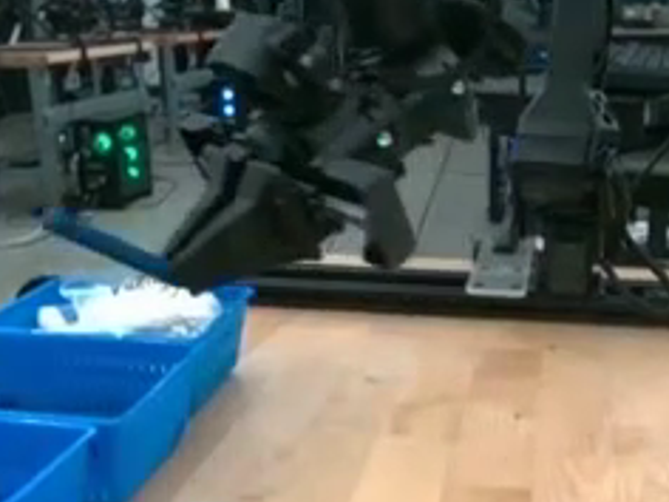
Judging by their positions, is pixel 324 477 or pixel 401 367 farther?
pixel 401 367

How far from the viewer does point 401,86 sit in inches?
20.63

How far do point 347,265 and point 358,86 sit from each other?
14.06 inches

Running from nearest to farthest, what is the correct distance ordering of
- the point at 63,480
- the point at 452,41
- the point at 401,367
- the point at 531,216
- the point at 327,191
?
the point at 63,480
the point at 327,191
the point at 452,41
the point at 401,367
the point at 531,216

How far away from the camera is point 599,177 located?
0.718 m

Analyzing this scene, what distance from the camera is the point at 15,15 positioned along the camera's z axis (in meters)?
4.545

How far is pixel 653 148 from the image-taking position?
1143 mm

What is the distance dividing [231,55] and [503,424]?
0.884 ft

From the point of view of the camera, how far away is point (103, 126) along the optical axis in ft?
15.430

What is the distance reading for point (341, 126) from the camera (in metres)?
0.500

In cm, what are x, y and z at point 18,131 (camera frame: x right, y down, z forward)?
(-161.0, -59.4, 500.6)

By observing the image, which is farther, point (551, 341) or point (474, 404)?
point (551, 341)

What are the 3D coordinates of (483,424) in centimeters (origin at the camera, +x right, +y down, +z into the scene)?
(9.4, 10.8, 56.3)

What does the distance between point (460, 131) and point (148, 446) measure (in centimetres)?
25.6

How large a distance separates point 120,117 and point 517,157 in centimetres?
422.7

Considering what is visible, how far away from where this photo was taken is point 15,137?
16.414 feet

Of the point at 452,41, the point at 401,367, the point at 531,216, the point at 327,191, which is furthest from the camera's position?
the point at 531,216

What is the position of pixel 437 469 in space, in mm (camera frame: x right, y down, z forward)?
(59, 124, 508)

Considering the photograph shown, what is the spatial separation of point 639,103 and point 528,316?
0.504 metres

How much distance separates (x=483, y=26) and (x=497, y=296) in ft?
0.891

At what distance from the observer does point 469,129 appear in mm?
562

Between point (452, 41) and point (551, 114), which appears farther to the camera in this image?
point (551, 114)

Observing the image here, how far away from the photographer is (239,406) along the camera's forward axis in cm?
60.2
